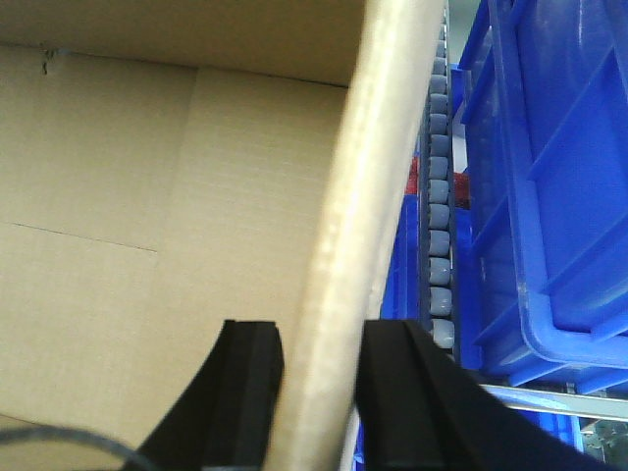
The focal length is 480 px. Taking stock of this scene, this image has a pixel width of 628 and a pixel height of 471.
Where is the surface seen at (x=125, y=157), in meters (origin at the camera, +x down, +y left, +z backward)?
(-0.043, 0.130, -0.338)

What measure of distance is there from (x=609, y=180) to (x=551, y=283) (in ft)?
0.258

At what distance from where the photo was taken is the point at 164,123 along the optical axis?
13.25 inches

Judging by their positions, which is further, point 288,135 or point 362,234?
point 288,135

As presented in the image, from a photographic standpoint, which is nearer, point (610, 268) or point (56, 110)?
point (610, 268)

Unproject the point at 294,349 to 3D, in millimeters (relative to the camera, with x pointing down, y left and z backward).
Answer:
(24, 3, -89)

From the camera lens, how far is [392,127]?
0.302ft

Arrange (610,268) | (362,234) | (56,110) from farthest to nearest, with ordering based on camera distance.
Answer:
1. (56,110)
2. (610,268)
3. (362,234)

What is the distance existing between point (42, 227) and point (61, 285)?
43 mm

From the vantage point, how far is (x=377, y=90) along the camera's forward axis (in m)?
0.090

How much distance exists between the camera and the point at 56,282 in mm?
333

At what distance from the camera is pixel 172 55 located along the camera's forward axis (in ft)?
1.068

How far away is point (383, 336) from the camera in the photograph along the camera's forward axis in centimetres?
10.0

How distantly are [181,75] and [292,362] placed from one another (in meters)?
0.295

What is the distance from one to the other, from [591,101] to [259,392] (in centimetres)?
30.4

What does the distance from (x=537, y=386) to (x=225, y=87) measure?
0.387 m

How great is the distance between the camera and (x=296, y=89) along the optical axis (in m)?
0.321

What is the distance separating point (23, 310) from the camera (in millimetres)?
332

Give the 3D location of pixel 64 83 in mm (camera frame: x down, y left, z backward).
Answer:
(-98, 179, -353)

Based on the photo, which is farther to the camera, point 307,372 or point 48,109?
point 48,109

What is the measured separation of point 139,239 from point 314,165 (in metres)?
0.128

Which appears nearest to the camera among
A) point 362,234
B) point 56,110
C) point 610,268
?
point 362,234

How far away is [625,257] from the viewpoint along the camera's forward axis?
0.267 meters
